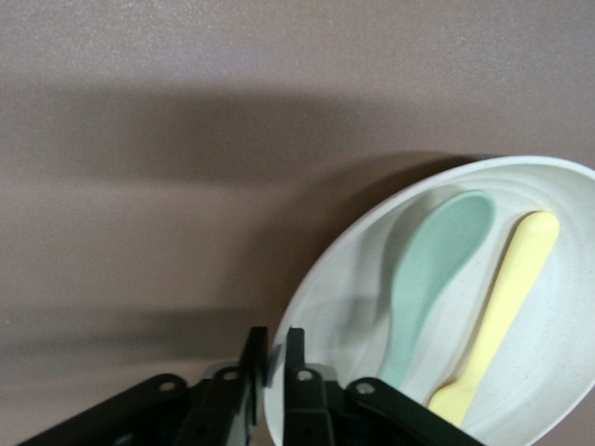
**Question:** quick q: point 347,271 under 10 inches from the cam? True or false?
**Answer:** true

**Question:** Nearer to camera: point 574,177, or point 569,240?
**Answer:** point 574,177

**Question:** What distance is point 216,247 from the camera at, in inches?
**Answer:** 5.9 inches

